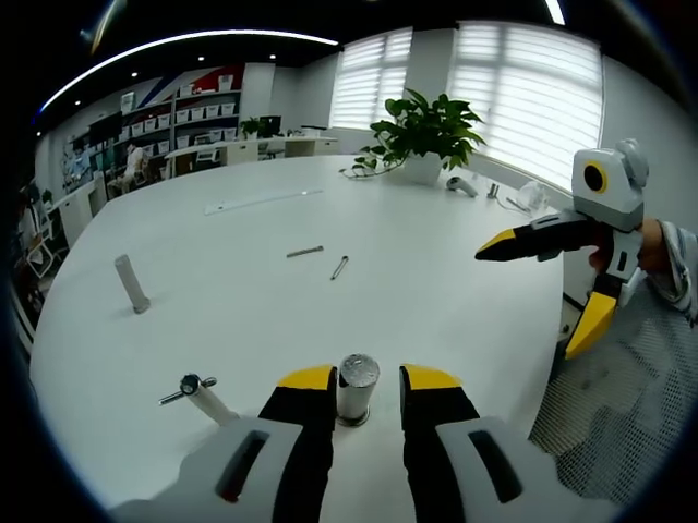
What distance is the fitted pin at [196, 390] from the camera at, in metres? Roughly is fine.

roughly 0.08 metres

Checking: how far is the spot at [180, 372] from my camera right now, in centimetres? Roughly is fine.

roughly 13 centimetres

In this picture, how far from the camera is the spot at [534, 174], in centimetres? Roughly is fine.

roughly 164 centimetres

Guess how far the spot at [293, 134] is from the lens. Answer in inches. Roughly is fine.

roughly 126 inches

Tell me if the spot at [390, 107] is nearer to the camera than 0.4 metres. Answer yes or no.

no

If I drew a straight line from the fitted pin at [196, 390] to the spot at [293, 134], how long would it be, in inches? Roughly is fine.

roughly 157 inches

